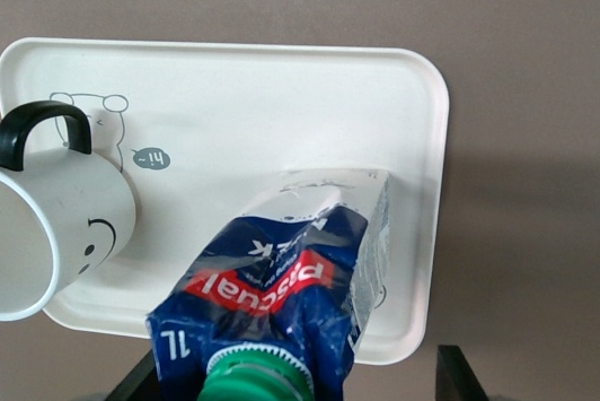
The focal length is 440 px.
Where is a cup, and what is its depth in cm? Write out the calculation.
Pixel: (56, 215)
Edge pixels: (56, 102), (56, 291)
Span in the image = 291 - 102 = 189 px
Actual span ~ 11.3 cm
Depth = focal length * actual span / span in the image = 440 * 11.3 / 189 = 26.3 cm
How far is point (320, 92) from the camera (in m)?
0.281
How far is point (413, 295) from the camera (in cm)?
30.8
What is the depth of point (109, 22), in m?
0.289
